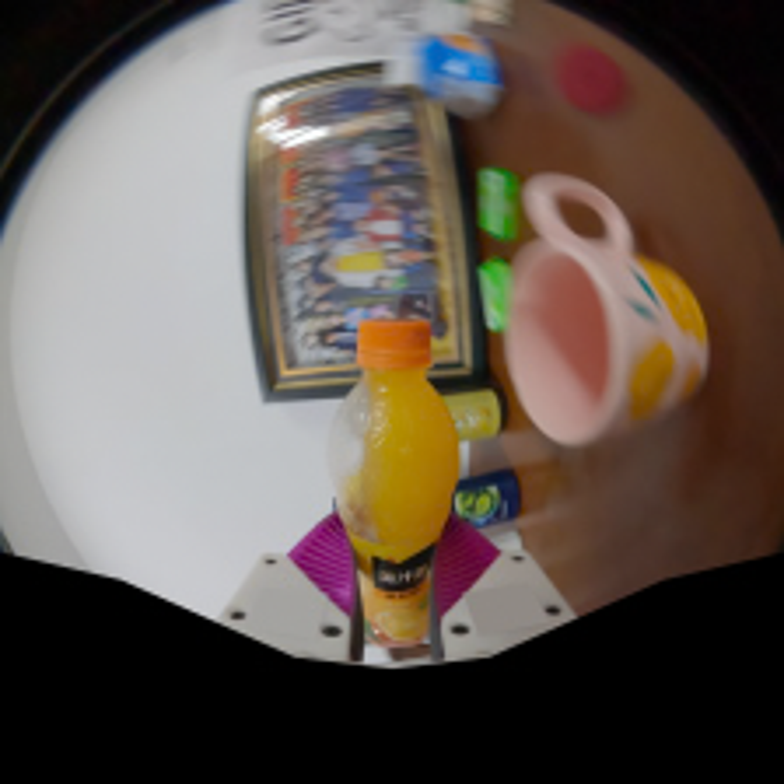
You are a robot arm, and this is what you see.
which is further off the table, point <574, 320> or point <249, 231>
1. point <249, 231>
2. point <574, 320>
1
